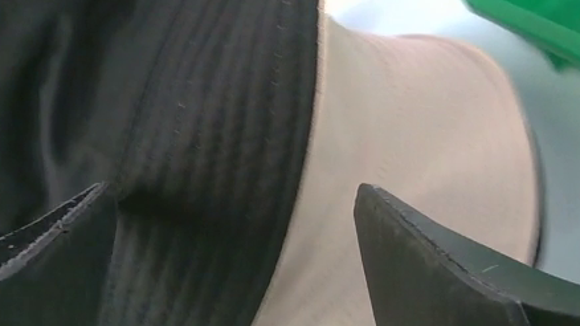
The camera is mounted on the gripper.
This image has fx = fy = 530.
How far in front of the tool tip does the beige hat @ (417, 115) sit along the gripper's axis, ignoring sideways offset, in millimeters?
I'd say 54 mm.
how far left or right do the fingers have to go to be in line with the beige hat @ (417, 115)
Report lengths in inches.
It comes to 2.9 in right.
